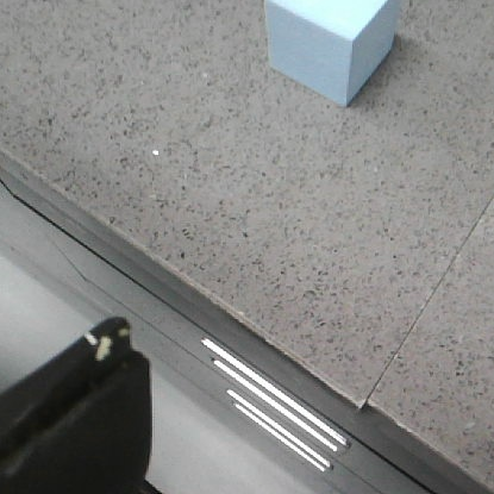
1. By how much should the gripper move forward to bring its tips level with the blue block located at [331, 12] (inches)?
9.5 inches
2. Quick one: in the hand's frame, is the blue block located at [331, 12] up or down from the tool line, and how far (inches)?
2.0 inches up
